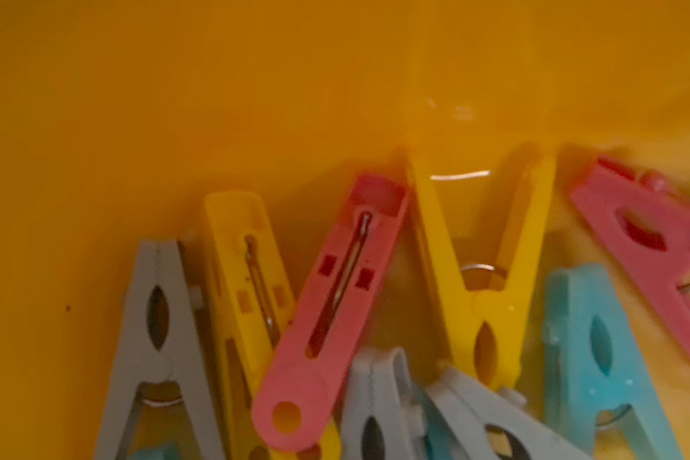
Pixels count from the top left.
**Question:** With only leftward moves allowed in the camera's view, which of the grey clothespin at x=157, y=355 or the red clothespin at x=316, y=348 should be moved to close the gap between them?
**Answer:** The red clothespin

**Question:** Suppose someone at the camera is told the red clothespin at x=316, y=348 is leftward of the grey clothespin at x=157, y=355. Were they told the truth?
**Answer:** No

